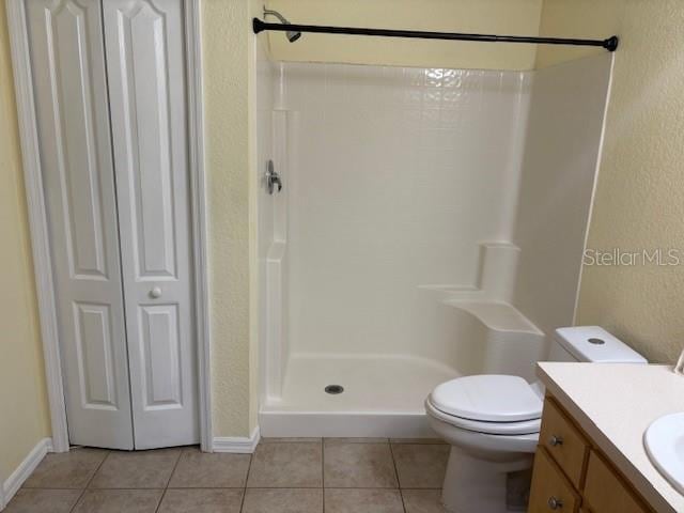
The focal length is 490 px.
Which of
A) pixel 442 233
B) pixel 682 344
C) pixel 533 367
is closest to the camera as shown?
pixel 682 344

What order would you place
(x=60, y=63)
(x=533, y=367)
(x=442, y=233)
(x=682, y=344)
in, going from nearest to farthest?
(x=682, y=344) → (x=60, y=63) → (x=533, y=367) → (x=442, y=233)

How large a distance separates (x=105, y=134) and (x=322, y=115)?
4.07 ft

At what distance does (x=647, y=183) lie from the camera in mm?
1697

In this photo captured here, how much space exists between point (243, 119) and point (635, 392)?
5.17 ft

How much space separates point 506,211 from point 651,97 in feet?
4.12

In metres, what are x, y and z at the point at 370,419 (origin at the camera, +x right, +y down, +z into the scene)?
(0.14, 0.78, 2.34)

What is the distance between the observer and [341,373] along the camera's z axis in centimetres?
286

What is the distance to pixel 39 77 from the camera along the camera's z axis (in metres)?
1.82

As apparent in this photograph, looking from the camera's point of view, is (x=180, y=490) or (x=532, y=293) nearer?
(x=180, y=490)

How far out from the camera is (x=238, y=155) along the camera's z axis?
1.91 m

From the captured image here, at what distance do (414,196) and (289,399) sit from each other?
135 cm

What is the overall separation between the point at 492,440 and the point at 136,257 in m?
1.53

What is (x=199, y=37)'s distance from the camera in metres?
1.79

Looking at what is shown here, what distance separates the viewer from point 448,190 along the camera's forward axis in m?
2.88

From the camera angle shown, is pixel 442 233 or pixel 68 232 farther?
pixel 442 233

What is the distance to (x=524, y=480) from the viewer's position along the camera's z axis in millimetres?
2014

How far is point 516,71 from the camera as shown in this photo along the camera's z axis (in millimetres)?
2760

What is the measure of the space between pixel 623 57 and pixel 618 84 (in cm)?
10

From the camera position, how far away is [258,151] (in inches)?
82.0

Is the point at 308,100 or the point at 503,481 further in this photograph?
the point at 308,100

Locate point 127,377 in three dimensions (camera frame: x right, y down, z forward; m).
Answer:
(-0.93, 0.52, 2.10)

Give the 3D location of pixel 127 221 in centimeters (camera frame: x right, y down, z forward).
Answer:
(-85, -14, 193)
